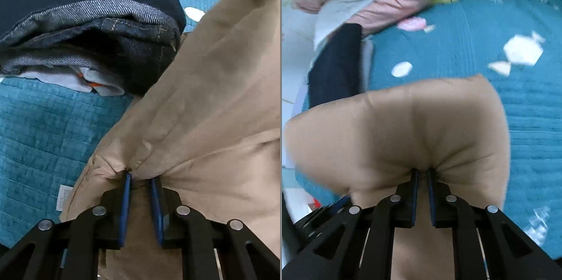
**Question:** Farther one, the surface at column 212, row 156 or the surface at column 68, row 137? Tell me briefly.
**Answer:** The surface at column 68, row 137, I'd say.

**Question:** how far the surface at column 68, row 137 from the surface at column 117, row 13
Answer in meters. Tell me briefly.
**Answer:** About 0.108 meters apart.

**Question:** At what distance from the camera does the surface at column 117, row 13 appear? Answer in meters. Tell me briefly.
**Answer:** The camera is 0.082 meters from the surface at column 117, row 13.

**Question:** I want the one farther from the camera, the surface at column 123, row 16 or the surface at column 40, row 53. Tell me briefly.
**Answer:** The surface at column 40, row 53 sits farther back.

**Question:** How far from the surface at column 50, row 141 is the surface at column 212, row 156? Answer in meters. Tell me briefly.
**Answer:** Just about 0.133 meters.

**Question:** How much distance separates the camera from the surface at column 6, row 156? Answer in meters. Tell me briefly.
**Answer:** Maybe 0.134 meters.

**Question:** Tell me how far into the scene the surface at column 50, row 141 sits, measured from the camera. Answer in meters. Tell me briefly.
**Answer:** The camera is 0.143 meters from the surface at column 50, row 141.

